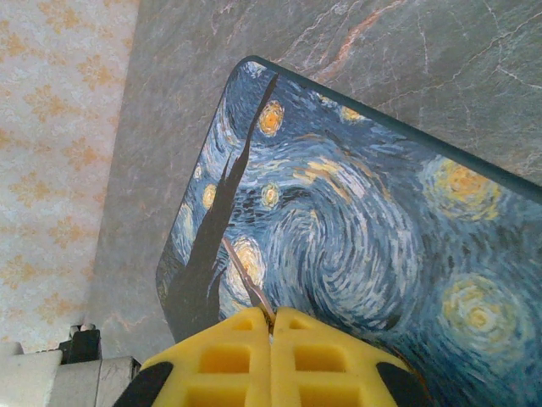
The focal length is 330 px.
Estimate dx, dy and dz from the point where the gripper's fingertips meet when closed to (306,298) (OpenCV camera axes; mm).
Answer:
(9, -7, 3)

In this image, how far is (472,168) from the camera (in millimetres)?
67

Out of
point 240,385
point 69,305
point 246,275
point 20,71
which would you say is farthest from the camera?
point 69,305

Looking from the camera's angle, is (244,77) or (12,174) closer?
(244,77)

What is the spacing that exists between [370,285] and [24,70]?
2.068 feet

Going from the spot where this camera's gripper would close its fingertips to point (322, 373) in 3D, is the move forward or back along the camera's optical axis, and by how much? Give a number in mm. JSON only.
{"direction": "back", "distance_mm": 31}

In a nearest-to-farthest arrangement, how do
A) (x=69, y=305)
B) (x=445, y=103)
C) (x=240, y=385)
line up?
(x=240, y=385), (x=445, y=103), (x=69, y=305)

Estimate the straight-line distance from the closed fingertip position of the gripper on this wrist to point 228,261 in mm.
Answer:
41

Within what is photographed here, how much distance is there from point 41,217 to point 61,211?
3.1 centimetres

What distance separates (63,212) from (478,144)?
2.081ft

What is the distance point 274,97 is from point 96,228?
606 millimetres

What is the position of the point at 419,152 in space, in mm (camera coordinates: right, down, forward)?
(33, -11, 75)

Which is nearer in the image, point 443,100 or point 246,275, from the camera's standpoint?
point 246,275

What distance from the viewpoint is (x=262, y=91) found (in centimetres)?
12.2

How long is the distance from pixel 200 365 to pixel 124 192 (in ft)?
1.463

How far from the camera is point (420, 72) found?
15.7 centimetres

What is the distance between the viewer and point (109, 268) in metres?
0.481

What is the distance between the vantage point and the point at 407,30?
16.4 cm

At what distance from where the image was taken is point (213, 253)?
0.137 metres

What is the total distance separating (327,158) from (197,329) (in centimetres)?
9.3

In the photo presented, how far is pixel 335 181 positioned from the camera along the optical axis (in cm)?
9.3

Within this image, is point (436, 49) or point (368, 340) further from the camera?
point (436, 49)

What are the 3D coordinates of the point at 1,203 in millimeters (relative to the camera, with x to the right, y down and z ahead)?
(-432, 4, 519)

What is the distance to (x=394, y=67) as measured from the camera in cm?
16.8

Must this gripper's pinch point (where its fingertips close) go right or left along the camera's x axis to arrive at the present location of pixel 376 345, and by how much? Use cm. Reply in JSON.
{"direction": "right", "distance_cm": 2.4}

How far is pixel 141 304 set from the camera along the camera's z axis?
376 mm

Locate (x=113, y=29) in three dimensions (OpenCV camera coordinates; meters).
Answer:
(-0.280, -0.298, 0.571)
